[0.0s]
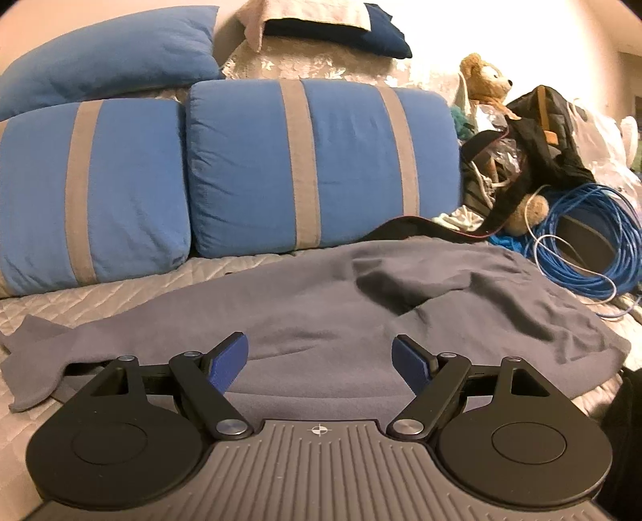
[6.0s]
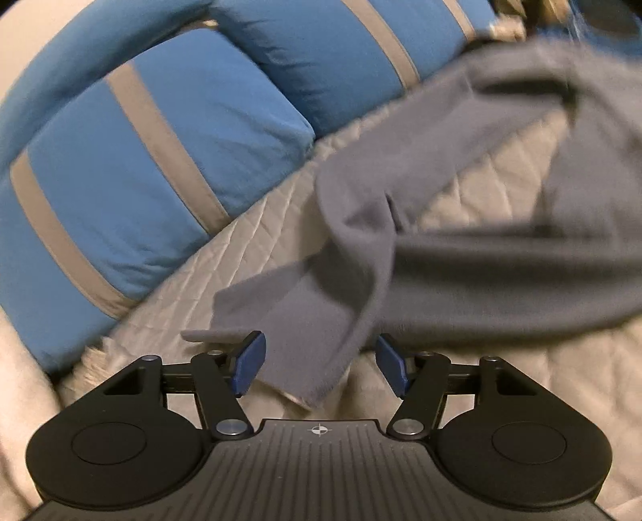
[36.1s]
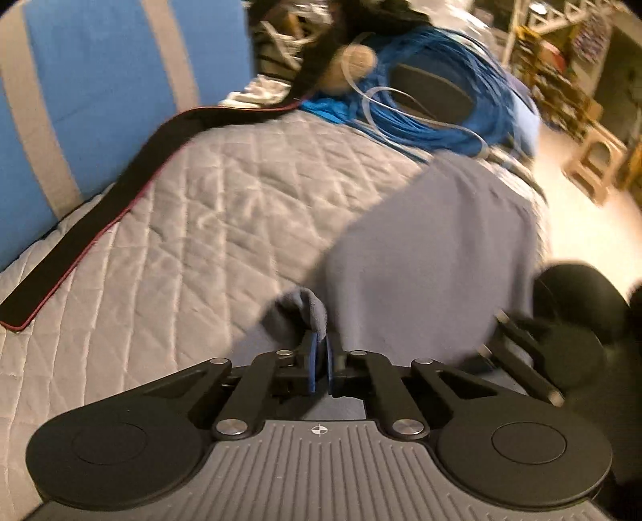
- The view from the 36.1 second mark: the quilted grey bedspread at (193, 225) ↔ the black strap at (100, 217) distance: 12.1 centimetres
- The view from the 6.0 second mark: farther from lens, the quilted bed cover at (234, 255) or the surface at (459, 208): The quilted bed cover at (234, 255)
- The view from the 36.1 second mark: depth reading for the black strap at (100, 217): 27.0 centimetres
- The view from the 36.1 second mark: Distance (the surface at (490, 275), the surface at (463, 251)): 3.3 centimetres
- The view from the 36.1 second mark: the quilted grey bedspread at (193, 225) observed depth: 28.4 centimetres
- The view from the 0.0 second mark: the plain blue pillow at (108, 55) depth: 36.0 centimetres
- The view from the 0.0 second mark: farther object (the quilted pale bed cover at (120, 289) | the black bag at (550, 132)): The black bag
